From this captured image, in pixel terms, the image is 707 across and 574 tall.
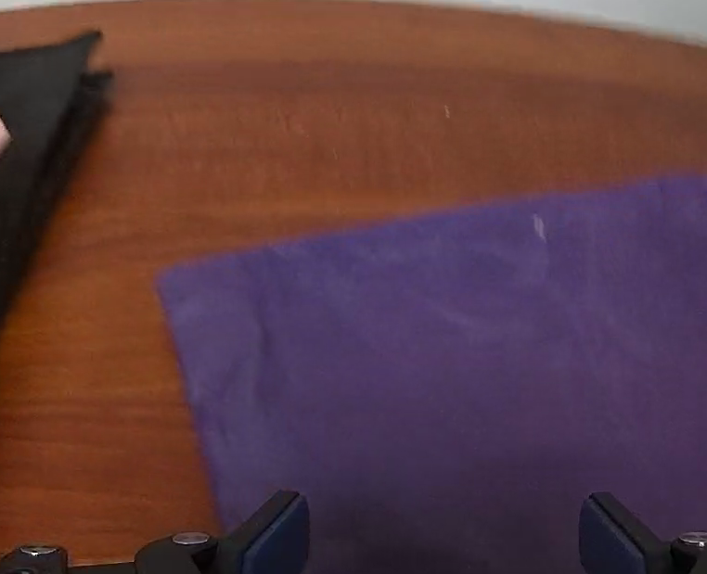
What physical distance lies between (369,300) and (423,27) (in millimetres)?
259

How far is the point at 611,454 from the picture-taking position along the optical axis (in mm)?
237

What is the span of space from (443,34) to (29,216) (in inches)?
11.64

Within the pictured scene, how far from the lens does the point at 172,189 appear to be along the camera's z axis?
314mm

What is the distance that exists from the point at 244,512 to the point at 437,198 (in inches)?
6.98

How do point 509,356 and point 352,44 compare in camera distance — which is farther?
point 352,44

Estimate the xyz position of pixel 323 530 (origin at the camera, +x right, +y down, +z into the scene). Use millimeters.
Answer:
(-11, 75, 209)

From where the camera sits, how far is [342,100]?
0.38 metres

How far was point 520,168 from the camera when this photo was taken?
35.3cm

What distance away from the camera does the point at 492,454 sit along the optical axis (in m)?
0.23

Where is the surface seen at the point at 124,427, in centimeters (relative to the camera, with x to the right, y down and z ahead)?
(-7.8, 4.6, 22.7)

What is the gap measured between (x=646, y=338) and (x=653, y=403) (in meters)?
0.04

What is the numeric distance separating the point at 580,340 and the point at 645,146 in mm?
174

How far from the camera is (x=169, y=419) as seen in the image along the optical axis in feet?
0.76

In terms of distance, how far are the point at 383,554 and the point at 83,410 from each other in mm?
113

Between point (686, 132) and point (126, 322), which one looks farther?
point (686, 132)

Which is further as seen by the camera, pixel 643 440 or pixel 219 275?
pixel 219 275

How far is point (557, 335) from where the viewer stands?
27.5 cm

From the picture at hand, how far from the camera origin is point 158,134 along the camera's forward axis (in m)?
0.34

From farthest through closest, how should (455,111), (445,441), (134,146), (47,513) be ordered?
(455,111)
(134,146)
(445,441)
(47,513)

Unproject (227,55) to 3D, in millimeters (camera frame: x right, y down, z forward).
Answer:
(-78, -139, 404)

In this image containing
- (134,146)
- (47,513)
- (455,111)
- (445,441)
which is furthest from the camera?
(455,111)

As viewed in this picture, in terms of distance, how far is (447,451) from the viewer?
233 mm
